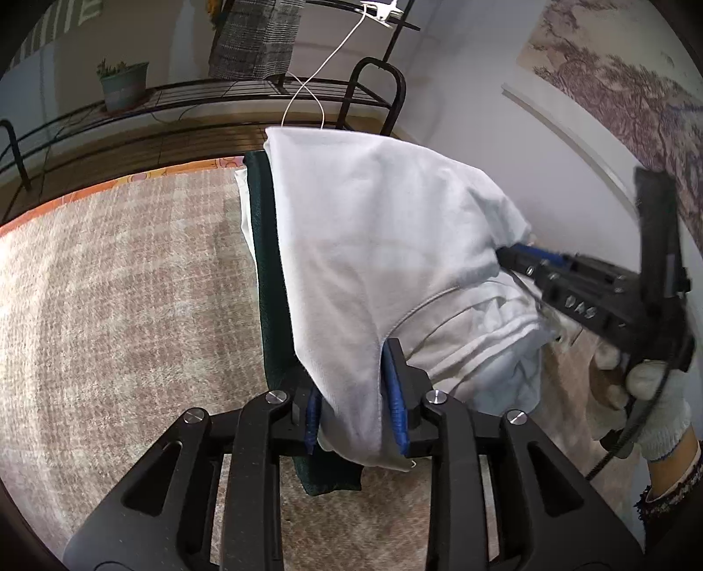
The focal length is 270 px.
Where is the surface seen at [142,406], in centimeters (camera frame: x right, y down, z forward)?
(-10.5, 6.4, 9.4)

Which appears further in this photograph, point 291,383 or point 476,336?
point 476,336

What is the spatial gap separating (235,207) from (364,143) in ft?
0.350

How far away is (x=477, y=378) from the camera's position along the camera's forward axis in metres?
0.126

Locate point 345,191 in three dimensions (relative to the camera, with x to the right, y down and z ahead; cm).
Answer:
(-0.4, -5.1, 15.5)

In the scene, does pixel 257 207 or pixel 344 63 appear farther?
pixel 344 63

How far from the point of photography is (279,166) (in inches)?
5.71

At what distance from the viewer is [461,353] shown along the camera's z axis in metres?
0.131

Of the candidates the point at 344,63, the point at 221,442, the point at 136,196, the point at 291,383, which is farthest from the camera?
the point at 344,63

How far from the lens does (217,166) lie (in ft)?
0.702

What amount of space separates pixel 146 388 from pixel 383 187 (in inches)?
7.18

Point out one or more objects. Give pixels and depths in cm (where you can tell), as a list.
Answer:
- checked brown rug (118,281): 12.3 cm
- potted plant (123,83)
- pale blue-white garment (377,245): 14.7 cm
- dark green garment (268,272): 13.1 cm
- white wall (527,153): 69.2 cm
- black metal rack (374,96): 78.5 cm

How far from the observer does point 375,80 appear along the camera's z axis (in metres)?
1.045

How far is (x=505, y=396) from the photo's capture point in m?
0.142

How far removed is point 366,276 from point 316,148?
0.316 ft

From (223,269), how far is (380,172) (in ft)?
0.393

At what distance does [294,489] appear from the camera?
0.097 metres

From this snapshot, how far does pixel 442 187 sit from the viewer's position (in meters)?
0.191
